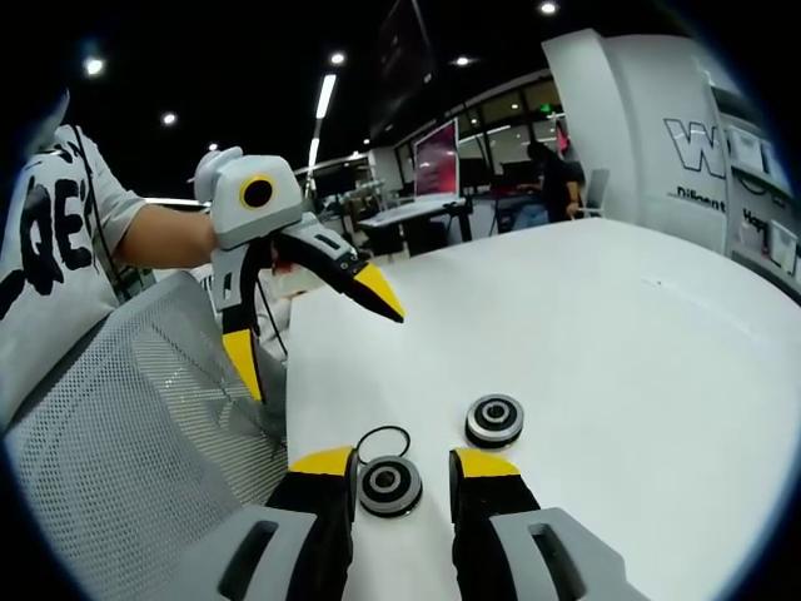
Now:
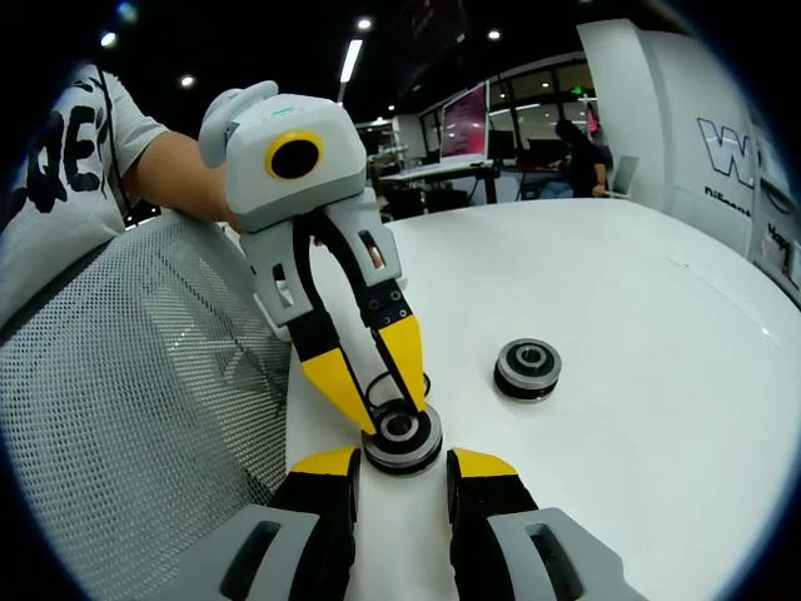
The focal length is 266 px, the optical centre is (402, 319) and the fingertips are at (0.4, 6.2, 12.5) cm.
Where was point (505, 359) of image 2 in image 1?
[472, 417]
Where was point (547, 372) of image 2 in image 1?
[512, 423]
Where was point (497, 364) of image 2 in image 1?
[467, 421]
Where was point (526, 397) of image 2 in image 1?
[495, 446]
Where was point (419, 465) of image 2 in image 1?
[404, 510]
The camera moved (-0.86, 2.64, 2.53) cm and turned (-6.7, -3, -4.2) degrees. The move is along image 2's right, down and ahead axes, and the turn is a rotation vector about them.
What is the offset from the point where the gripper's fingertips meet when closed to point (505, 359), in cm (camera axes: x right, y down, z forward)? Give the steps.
In image 1: (472, 417)
Lens distortion: too large to triangulate
Depth by eye ≈ 15.4 cm
Right of the camera ≈ 6.3 cm
Down from the camera ≈ 2.5 cm
From the fingertips = (right, down, depth) - fingertips = (6.3, 2.5, 15.4) - (0.4, 6.2, 12.5) = (5.9, -3.7, 2.9) cm
Would the fingertips close on that exact spot? no
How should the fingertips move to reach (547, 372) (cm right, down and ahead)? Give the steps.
In image 1: (512, 423)
Lens distortion: too large to triangulate
Depth by eye ≈ 13.9 cm
Right of the camera ≈ 8.6 cm
Down from the camera ≈ 3.1 cm
From the fingertips = (right, down, depth) - fingertips = (8.6, 3.1, 13.9) - (0.4, 6.2, 12.5) = (8.2, -3.1, 1.4) cm
Would the fingertips close on that exact spot? no
